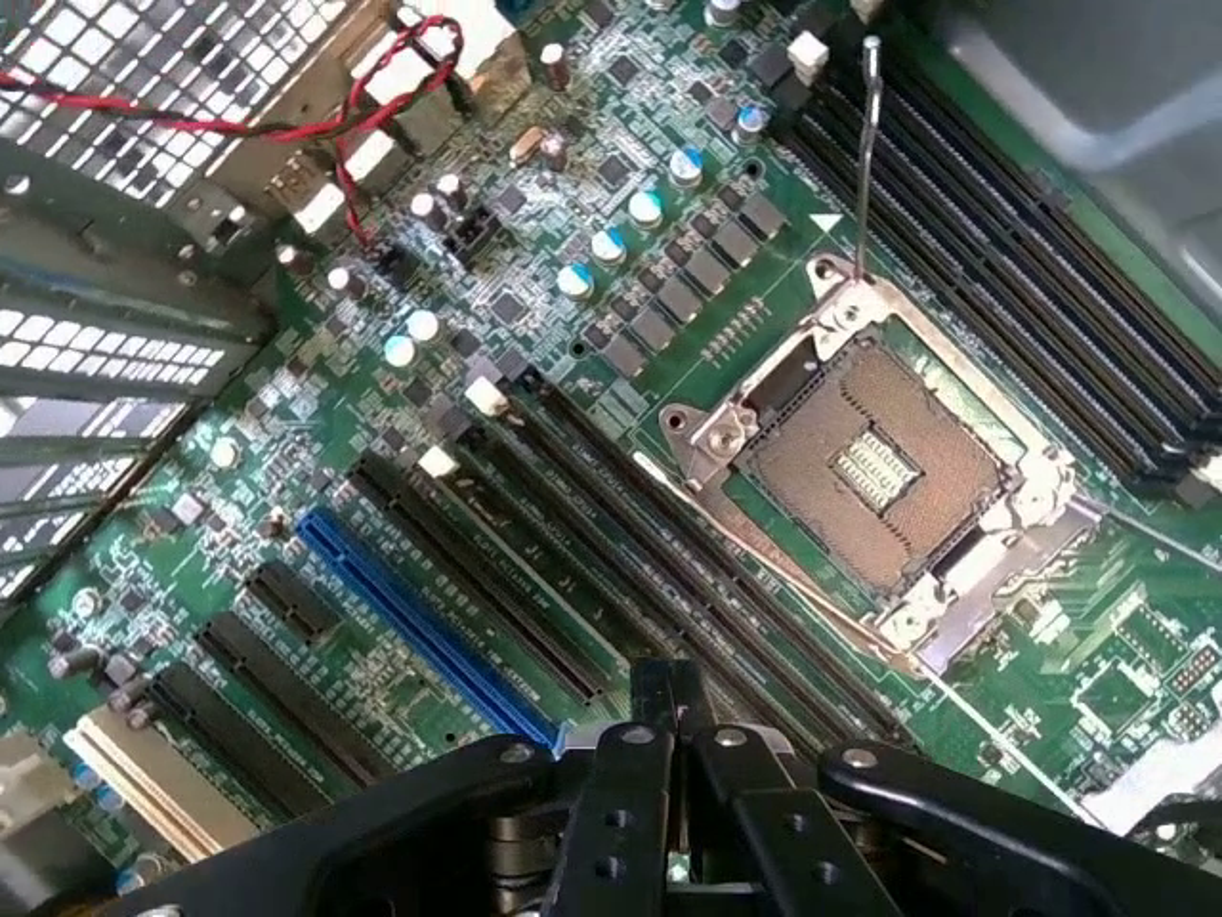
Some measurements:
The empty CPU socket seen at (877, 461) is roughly 6 centimetres across.
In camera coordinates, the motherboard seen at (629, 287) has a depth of 20 centimetres.
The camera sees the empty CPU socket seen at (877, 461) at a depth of 20 centimetres.
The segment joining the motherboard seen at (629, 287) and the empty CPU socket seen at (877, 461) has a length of 8 centimetres.
